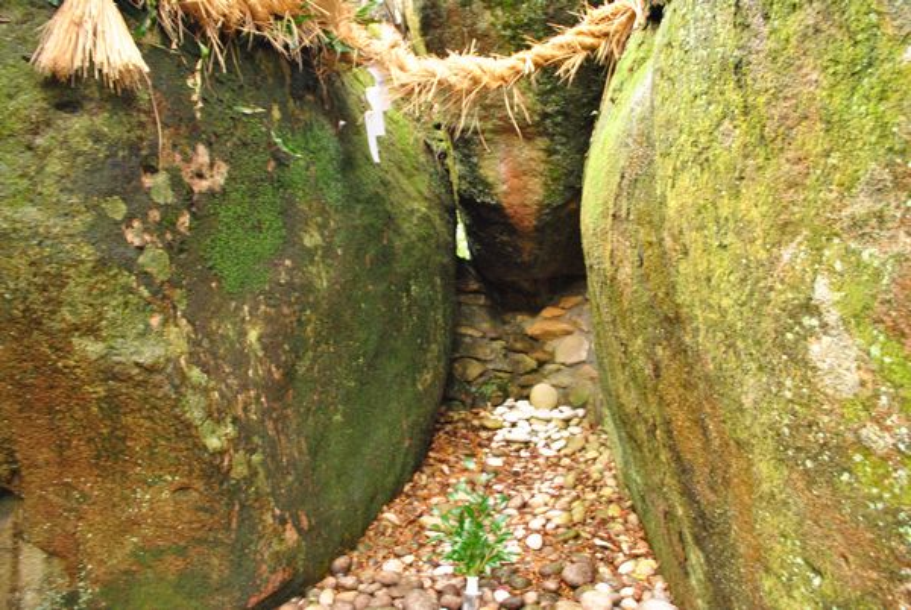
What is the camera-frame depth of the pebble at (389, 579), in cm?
195.9
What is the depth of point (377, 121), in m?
2.326
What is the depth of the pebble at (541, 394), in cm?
308.6
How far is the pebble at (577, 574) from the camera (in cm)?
189.0
